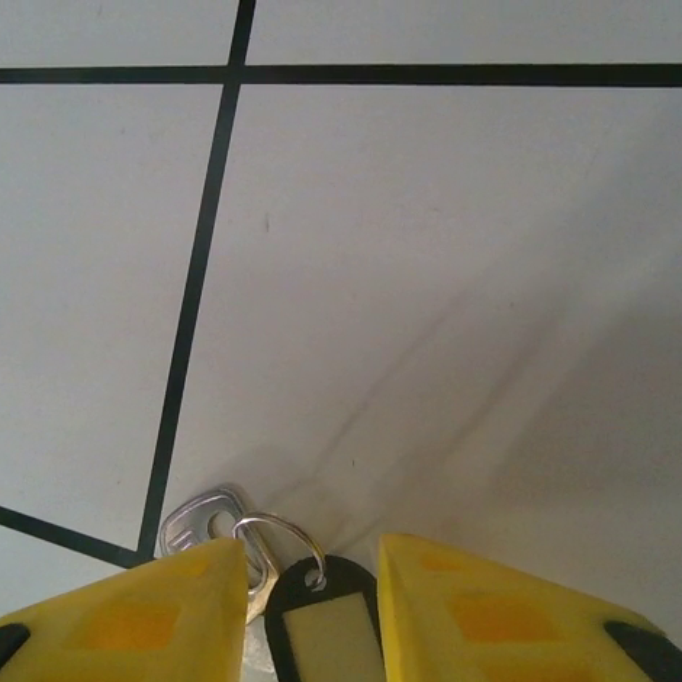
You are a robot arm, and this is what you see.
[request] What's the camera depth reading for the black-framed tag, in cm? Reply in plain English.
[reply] Close to 9.7 centimeters.
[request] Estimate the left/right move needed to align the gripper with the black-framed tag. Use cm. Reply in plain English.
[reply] Estimate: 0.2 centimeters to the right.
